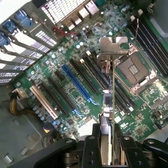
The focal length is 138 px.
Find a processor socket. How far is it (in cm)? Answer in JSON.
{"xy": [135, 70], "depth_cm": 30.0}
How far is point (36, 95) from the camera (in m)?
0.292
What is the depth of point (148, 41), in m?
0.295
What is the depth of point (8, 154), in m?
0.192
